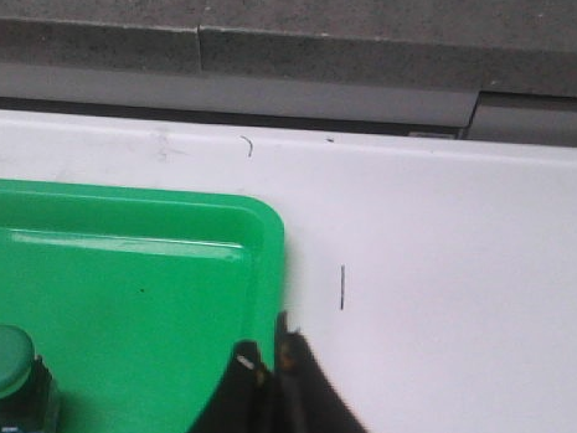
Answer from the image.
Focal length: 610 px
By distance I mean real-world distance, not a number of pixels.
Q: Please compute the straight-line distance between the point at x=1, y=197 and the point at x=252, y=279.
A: About 7.4 inches apart.
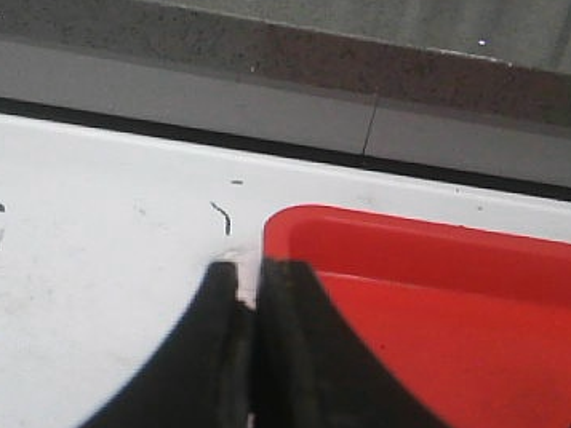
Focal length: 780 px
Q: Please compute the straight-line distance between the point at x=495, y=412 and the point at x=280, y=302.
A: About 11.7 inches apart.
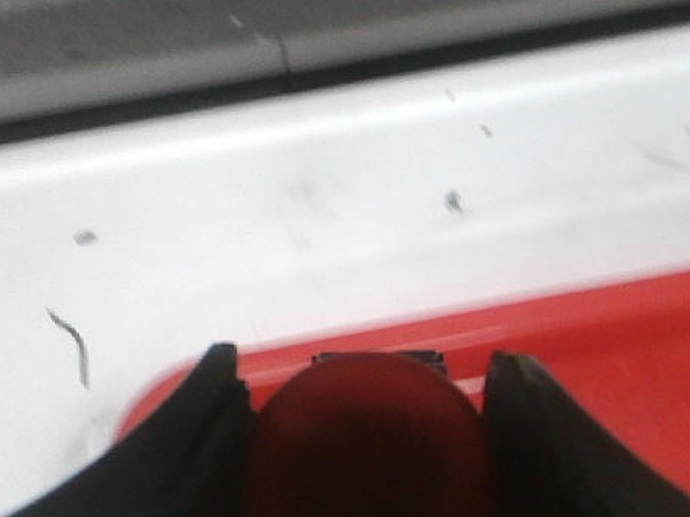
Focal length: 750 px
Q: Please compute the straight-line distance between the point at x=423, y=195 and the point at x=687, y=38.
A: About 5.4 inches apart.
